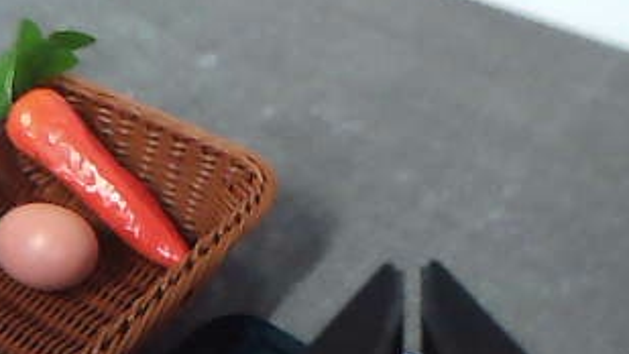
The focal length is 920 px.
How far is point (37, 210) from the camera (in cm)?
48.1
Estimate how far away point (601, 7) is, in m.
0.732
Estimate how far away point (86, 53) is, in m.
0.697
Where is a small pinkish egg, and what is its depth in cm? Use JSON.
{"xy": [45, 245], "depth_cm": 46.7}
